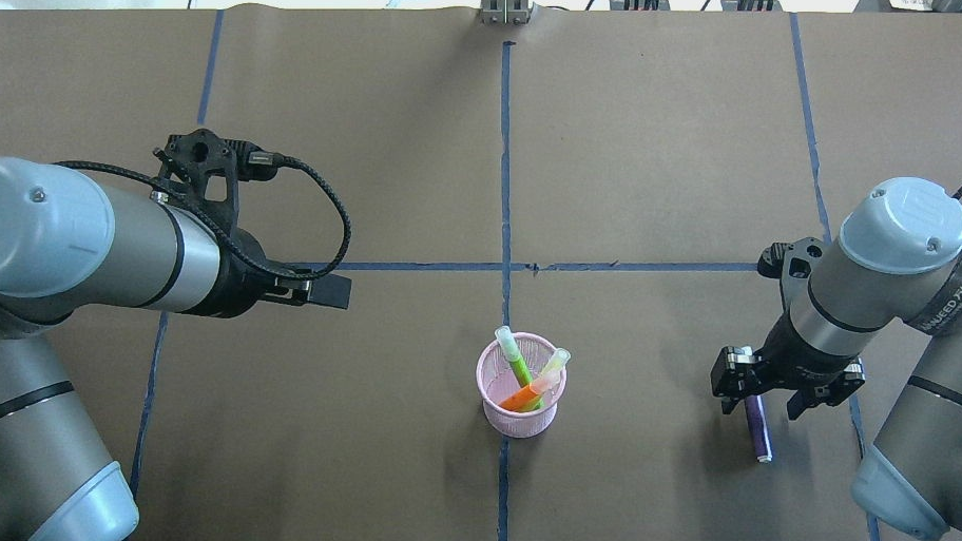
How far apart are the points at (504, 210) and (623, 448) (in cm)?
33.5
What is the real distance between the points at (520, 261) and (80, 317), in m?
0.523
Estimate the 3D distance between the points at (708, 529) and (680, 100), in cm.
56.2
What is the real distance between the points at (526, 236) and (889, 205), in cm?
46.4
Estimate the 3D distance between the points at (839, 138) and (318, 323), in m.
0.710
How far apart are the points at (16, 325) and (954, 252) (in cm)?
62.5
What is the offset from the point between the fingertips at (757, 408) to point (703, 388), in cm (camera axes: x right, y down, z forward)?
-5.3, -2.1, 3.0
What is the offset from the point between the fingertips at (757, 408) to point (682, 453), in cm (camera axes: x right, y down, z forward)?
-8.2, 5.1, 0.3
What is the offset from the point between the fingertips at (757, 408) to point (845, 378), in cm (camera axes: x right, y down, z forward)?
6.3, -3.6, -7.7
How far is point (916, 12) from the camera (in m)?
1.043
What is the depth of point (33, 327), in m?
0.458
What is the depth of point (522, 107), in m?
0.979
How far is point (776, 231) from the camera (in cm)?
92.3
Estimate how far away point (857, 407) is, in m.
0.833
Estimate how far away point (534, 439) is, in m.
0.824
